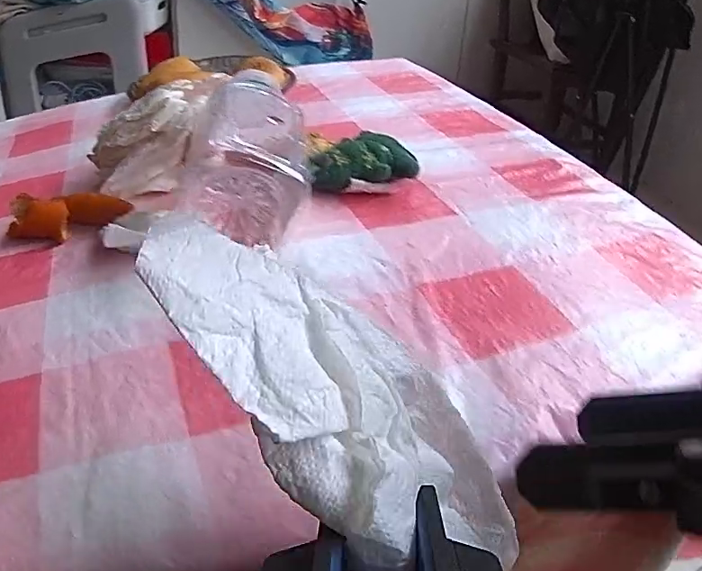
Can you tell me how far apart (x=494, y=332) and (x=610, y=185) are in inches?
7.85

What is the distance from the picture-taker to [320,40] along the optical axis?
1.248 metres

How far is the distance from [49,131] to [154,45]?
84.1 cm

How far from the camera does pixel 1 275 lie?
0.256m

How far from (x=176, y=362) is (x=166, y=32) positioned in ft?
3.908

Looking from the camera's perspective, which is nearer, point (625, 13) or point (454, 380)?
point (454, 380)

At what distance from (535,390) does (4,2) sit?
1.351 m

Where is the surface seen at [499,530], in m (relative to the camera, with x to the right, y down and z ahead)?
(0.036, 0.058, 0.121)

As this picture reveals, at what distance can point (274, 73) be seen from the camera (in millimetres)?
454

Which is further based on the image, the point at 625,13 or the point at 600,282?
the point at 625,13

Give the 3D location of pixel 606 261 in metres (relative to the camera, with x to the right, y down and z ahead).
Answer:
(0.137, -0.016, 0.278)

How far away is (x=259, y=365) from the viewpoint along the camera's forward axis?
101 mm

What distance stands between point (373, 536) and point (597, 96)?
57.94 inches

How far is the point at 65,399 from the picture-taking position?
0.621 ft

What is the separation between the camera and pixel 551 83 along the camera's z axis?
127.9cm

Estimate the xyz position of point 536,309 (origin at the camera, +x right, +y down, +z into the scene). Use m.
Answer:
(0.084, 0.009, 0.243)

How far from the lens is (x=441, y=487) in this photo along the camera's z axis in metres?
0.111

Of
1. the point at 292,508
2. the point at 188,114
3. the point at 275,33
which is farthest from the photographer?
the point at 275,33

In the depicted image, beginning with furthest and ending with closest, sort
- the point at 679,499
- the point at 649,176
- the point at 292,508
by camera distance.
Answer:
the point at 649,176 > the point at 292,508 > the point at 679,499

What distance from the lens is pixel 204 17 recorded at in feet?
3.802

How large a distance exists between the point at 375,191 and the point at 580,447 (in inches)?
8.85

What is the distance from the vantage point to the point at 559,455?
0.124 m
